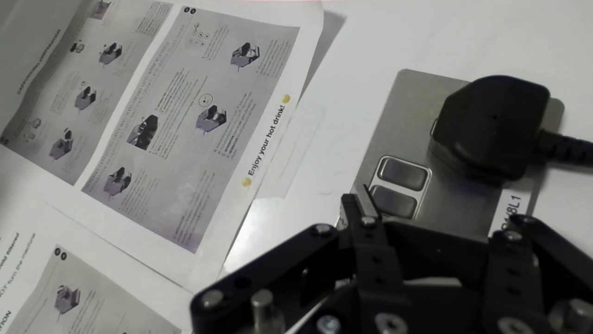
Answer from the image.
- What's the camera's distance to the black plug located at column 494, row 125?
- about 15 cm
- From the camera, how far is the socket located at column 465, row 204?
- about 17 cm
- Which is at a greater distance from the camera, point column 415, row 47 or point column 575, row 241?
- point column 415, row 47
